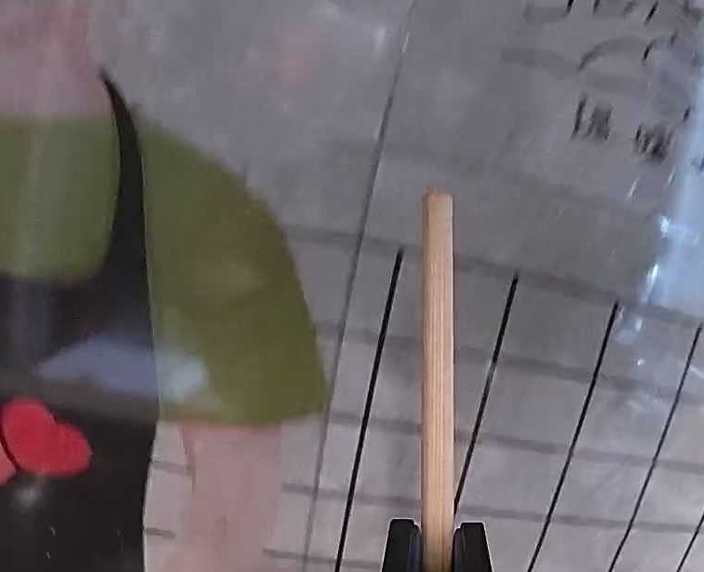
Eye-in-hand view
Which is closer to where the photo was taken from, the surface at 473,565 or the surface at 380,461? surface at 473,565
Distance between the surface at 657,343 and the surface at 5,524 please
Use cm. 28.2
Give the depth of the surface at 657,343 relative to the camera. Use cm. 19.6
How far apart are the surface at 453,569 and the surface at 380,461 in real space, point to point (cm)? 9.8
